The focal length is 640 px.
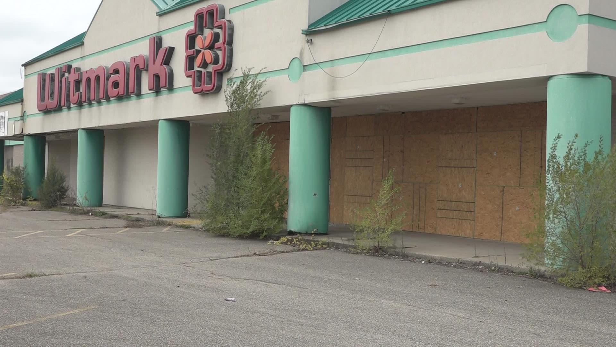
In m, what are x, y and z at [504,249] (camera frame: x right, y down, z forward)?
(4.35, 1.68, 14.14)

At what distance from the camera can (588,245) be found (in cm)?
1017

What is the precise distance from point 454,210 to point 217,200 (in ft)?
20.7

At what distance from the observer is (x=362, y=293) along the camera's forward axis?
9.35m

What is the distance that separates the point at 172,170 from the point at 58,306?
14.1 metres

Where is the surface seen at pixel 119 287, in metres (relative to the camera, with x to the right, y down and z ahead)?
(-2.78, 1.68, 9.45)

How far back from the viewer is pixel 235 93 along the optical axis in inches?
673

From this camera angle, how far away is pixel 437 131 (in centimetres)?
1770

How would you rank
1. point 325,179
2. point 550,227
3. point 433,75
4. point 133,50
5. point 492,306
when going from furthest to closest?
point 133,50 > point 325,179 > point 433,75 > point 550,227 > point 492,306

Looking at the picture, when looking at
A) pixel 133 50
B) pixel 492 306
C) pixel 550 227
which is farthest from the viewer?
pixel 133 50

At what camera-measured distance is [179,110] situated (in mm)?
20984

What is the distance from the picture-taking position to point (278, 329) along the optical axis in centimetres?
702

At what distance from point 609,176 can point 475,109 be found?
7.04 meters

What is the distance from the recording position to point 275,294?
9.16 metres

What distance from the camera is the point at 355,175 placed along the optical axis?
20172mm

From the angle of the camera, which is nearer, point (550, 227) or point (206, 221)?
point (550, 227)

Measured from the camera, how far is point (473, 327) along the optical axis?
7348 mm

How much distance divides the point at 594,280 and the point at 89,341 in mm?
7624

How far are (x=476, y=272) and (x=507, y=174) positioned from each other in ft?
16.7

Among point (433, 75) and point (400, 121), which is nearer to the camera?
point (433, 75)

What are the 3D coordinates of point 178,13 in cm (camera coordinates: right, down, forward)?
(-430, -529, 2119)

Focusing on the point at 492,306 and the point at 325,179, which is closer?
the point at 492,306

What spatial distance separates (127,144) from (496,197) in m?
18.4
